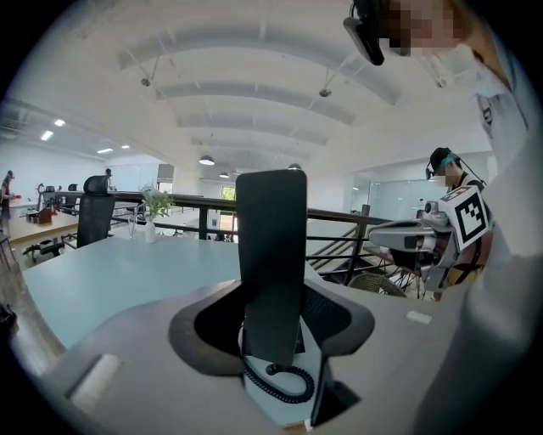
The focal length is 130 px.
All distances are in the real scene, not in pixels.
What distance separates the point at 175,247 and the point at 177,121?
219.70 inches

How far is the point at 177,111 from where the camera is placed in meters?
2.998

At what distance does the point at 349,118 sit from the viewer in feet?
9.509

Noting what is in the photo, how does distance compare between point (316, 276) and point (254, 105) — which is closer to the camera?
point (316, 276)

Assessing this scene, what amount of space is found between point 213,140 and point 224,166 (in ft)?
6.329

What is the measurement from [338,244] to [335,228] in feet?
1.201

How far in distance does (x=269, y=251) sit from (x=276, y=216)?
1.10 inches

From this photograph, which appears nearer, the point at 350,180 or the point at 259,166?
the point at 350,180

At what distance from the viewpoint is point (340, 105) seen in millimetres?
2513

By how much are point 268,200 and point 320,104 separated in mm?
4175

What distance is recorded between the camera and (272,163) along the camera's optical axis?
6.468 m

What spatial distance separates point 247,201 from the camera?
0.096 meters

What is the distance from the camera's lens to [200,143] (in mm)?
5113

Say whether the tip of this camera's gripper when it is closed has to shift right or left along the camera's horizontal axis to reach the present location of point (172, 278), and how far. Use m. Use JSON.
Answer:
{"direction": "left", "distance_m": 0.354}

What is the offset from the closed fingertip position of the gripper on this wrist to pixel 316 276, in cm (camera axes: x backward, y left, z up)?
(-39.9, -18.8, -21.4)

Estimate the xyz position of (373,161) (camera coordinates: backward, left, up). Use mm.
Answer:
(-2742, -2769, 1468)

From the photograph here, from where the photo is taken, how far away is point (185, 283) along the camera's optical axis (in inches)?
13.77

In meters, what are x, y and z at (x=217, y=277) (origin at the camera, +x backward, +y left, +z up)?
(-0.425, 0.198, -0.230)

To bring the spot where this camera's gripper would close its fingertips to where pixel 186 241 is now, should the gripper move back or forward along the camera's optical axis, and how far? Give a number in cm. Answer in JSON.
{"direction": "forward", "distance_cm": 58.5}

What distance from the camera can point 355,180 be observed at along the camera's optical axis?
12.941ft

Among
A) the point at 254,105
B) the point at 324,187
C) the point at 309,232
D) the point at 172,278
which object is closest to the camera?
the point at 172,278

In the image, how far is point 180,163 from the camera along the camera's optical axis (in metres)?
4.751

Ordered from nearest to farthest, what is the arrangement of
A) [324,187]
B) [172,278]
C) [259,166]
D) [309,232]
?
[172,278] → [309,232] → [324,187] → [259,166]

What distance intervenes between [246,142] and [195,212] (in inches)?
168.29

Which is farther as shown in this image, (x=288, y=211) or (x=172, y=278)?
(x=172, y=278)

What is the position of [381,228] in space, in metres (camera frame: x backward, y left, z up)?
(-0.176, -0.187, -0.023)

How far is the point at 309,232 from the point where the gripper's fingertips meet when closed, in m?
2.578
